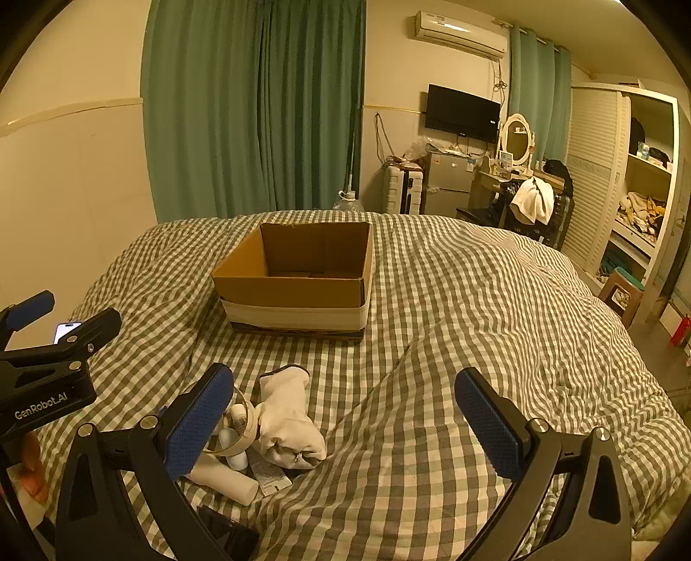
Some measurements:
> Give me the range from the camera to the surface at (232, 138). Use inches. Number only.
59.9
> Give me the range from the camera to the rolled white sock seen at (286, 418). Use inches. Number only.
9.3
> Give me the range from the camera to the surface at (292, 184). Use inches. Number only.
93.1
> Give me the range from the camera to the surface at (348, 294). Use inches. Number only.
13.2
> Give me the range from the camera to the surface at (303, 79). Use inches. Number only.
70.6
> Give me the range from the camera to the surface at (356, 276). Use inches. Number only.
20.3
